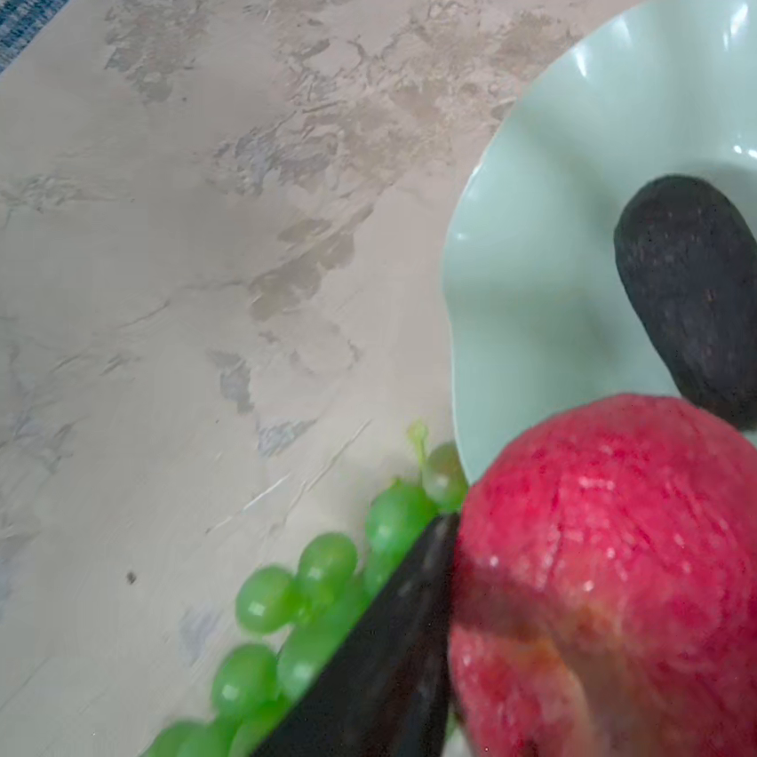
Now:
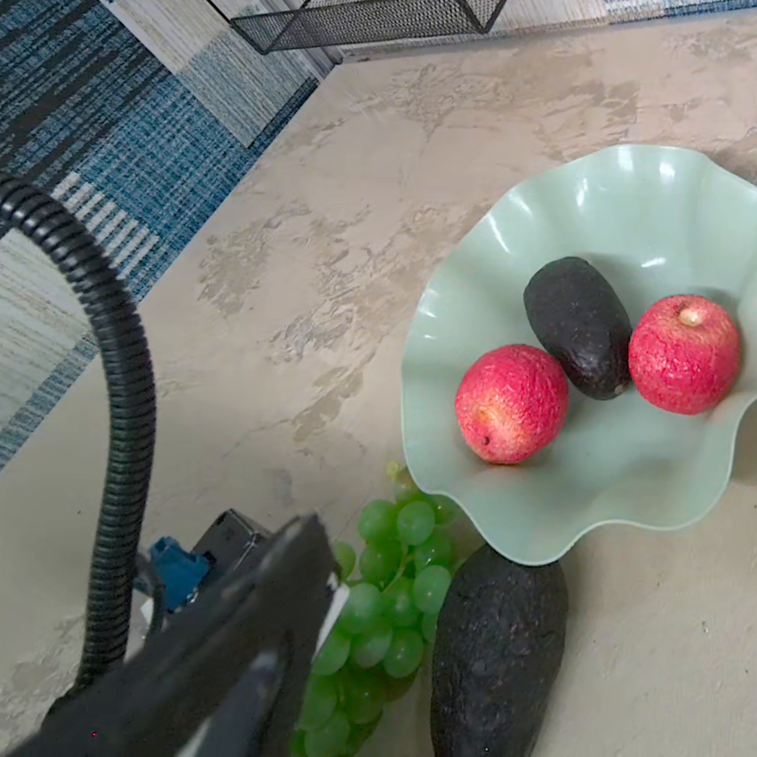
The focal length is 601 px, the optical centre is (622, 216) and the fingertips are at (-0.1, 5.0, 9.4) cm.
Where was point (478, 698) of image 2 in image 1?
out of view
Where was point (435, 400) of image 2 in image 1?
[494, 357]
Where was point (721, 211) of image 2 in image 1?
out of view
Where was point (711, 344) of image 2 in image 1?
out of view
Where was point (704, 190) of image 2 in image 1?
out of view
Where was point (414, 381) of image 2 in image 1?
[465, 323]
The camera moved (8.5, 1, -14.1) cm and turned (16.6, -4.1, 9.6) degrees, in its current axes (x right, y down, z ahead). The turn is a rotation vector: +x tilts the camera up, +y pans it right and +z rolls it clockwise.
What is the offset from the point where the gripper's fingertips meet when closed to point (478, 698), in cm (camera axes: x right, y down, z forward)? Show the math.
Same point in image 1: out of view, so can't triangulate
Depth ~ 23.5 cm
Right of the camera ~ -5.6 cm
Down from the camera ~ 17.7 cm
From the fingertips = (right, down, depth) - fingertips = (-5.6, 17.7, 23.5) - (-0.1, 5.0, 9.4) = (-5.5, 12.7, 14.1) cm
Between the fingers? no
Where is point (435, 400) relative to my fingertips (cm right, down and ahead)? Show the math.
Same point in image 1: (494, 357)
Lens distortion: small
Without the rotation = (494, 357) rotated by (-16.6, 4.1, -9.6) degrees = (569, 575)
Shift in y = 575 - 400 = 175 px
Pixels from centre = 575 - 216 = 359 px
Depth = (focal length * move down - pixels from centre * move ahead) / shift = (601 * 1 - 359 * (-14.1)) / 175 = (601 - (-5061.9)) / 175 = 5662.9 / 175 = 32.4 cm
Right of the camera ~ -10.0 cm
Down from the camera ~ 9.2 cm
From the fingertips = (right, down, depth) - fingertips = (-10.0, 9.2, 32.4) - (-0.1, 5.0, 9.4) = (-9.9, 4.2, 23.0) cm
Between the fingers? no
